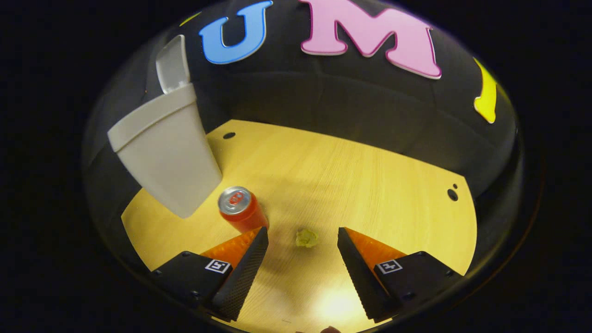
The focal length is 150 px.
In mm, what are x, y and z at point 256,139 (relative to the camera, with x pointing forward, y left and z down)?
(491, 146, -124)

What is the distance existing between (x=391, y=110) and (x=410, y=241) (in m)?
0.391

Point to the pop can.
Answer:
(242,210)

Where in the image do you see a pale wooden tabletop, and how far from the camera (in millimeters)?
[352, 184], 338 millimeters

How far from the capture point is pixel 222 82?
0.450 metres

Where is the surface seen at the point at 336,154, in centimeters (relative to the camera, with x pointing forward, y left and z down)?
(42.8, -11.3, -5.6)

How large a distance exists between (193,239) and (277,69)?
1.860ft

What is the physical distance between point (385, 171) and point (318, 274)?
0.342 meters

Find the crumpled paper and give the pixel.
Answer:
(306, 237)

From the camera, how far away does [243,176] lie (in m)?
0.357

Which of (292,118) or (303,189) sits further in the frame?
(292,118)

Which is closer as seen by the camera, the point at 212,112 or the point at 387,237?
the point at 387,237

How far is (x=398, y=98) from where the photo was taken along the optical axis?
0.293m

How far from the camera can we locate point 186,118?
187 millimetres

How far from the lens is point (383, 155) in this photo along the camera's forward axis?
431mm

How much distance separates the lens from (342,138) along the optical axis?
50.8cm

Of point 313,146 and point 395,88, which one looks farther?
point 313,146

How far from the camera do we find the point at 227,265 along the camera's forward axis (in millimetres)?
66

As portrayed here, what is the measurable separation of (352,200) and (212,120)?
0.644 metres

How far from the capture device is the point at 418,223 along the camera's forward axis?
0.243m
